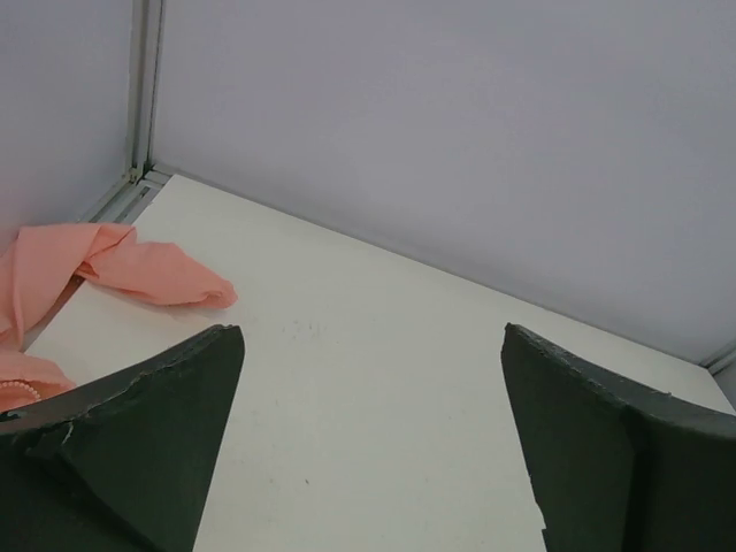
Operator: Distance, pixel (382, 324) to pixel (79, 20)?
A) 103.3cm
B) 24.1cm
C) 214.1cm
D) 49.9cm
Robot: D
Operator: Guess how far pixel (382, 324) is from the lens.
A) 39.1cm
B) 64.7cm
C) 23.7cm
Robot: B
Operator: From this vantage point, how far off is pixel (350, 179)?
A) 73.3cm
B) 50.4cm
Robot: A
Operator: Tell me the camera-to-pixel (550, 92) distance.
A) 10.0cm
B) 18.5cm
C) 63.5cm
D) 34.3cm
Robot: C
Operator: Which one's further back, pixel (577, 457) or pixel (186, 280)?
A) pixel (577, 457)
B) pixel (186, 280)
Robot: B
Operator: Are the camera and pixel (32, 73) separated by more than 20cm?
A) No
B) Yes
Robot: B
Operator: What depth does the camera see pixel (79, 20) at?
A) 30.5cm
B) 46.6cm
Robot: B
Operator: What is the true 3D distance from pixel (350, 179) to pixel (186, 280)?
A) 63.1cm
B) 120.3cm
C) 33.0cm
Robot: C
